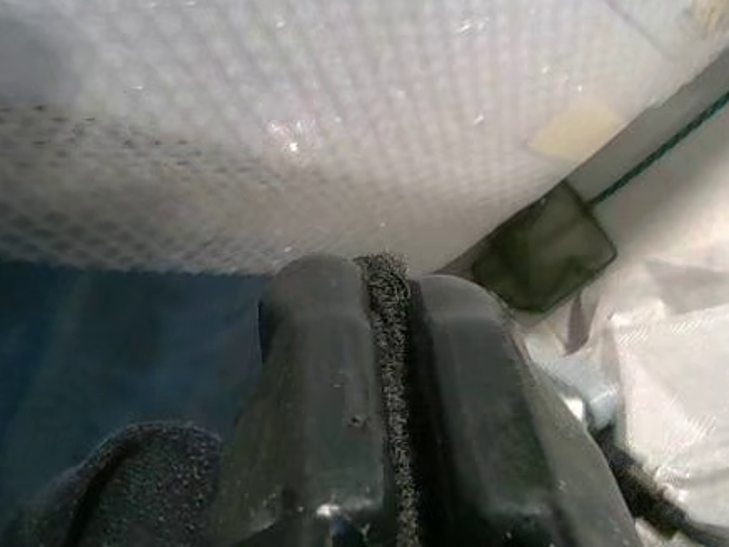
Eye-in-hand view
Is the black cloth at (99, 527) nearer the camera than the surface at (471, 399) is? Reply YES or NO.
NO.
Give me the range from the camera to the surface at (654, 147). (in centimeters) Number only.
48.6
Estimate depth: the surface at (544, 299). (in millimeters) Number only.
518
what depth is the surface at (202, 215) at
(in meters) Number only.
0.249
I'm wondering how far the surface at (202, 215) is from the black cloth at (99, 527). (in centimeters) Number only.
15.8
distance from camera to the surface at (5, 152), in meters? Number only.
0.181
